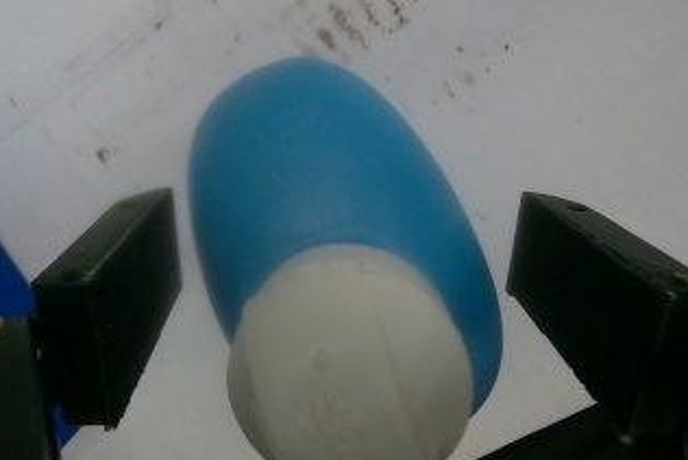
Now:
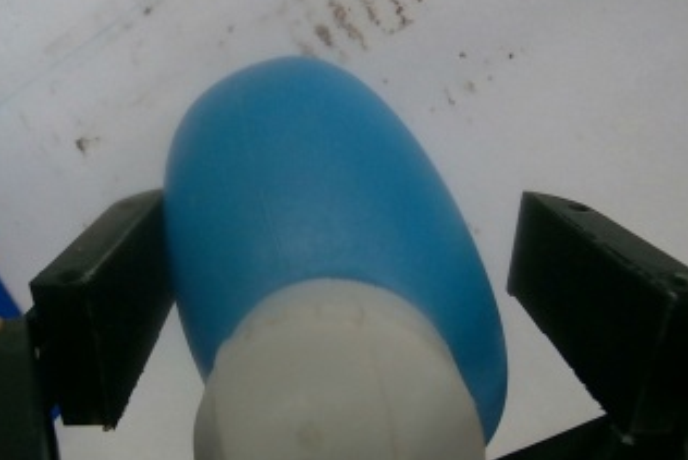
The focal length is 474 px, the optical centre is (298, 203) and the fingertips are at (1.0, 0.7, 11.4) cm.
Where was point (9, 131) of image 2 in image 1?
[34, 147]
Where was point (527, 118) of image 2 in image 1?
[526, 106]
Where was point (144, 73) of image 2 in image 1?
[158, 84]
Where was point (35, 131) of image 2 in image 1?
[58, 145]
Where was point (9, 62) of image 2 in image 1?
[32, 81]
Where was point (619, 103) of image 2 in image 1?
[615, 86]
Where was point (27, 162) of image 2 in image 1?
[52, 175]
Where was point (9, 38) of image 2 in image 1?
[31, 59]
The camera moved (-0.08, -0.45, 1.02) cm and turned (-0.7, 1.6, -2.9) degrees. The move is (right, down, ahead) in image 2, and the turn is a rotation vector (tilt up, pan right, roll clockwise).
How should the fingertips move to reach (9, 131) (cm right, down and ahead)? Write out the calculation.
In image 1: (34, 147)
Lens distortion: small
Corrected for the turn = (34, 147) rotated by (0.7, -1.6, 2.9) degrees = (19, 126)
Disparity in x = 19 - 9 = 10 px
Pixels from centre = 19 - 298 = -279 px
Depth = (focal length × move right - pixels from centre × move ahead) / disparity = (474 × (-0.08) - (-279) × 1.02) / 10 = (-37.92 - (-284.58)) / 10 = 246.66 / 10 = 24.7 cm
Right of the camera = (x - centre x) × depth / focal length = (9 - 298) × 24.7 / 474 = -15.1 cm
Down from the camera = (y - centre y) × depth / focal length = (131 - 203) × 24.7 / 474 = -3.8 cm
From the fingertips = (right, down, depth) - fingertips = (-15.1, -3.8, 24.7) - (1.0, 0.7, 11.4) = (-16.1, -4.5, 13.3) cm
Would the fingertips close on that exact spot? no
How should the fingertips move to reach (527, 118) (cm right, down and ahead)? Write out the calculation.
In image 1: (526, 106)
Lens distortion: small
Corrected for the turn = (526, 106) rotated by (0.7, -1.6, 2.9) degrees = (515, 112)
Disparity in x = 515 - 527 = -12 px
Pixels from centre = 515 - 298 = 217 px
Depth = (focal length × move right - pixels from centre × move ahead) / disparity = (474 × (-0.08) - 217 × 1.02) / (-12) = (-37.92 - 221.34) / (-12) = -259.26 / (-12) = 21.6 cm
Right of the camera = (x - centre x) × depth / focal length = (527 - 298) × 21.6 / 474 = 10.4 cm
Down from the camera = (y - centre y) × depth / focal length = (118 - 203) × 21.6 / 474 = -3.9 cm
From the fingertips = (right, down, depth) - fingertips = (10.4, -3.9, 21.6) - (1.0, 0.7, 11.4) = (9.4, -4.6, 10.2) cm
Would the fingertips close on that exact spot? no
